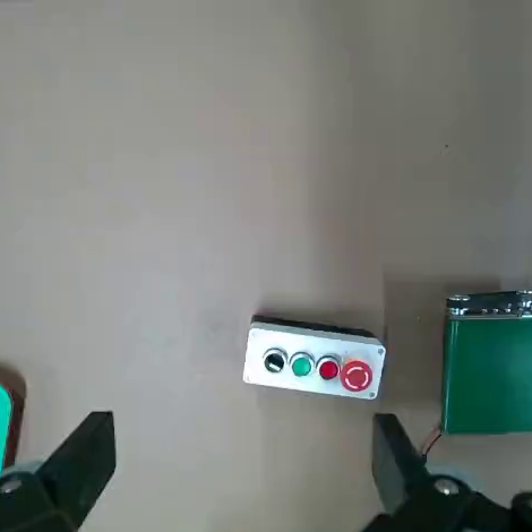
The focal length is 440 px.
* **fingers to the control box @ (309,357) forward along the tool axis (m):** 0.372
* **sideways move to the control box @ (309,357) (m):** right: 0.050
